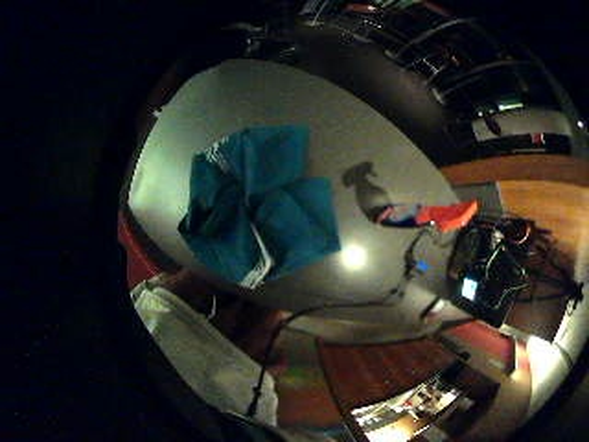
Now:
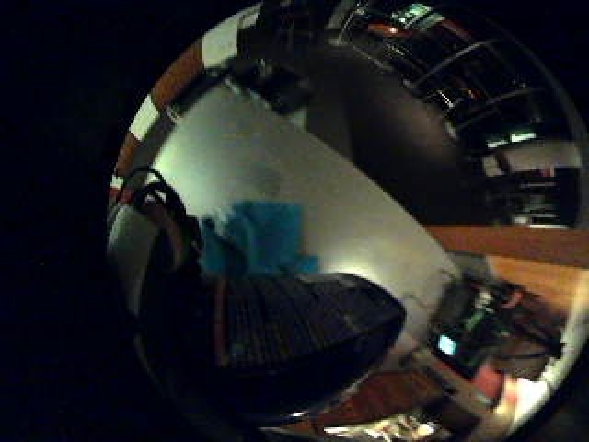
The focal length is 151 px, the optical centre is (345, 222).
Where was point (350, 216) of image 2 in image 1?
[361, 138]
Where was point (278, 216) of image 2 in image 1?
[286, 136]
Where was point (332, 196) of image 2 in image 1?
[340, 119]
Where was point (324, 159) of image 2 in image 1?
[329, 90]
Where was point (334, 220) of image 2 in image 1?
[345, 140]
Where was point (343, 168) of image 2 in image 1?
[348, 98]
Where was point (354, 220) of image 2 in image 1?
[365, 142]
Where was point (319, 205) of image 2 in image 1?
[328, 127]
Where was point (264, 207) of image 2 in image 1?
[269, 129]
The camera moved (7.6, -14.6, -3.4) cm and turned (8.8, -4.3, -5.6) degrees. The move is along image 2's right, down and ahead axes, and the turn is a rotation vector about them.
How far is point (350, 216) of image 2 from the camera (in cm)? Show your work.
In image 1: (361, 138)
Lens distortion: too large to triangulate
Depth ≈ 42.8 cm
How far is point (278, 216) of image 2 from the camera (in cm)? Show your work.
In image 1: (286, 136)
Lens distortion: too large to triangulate
Depth ≈ 36.4 cm
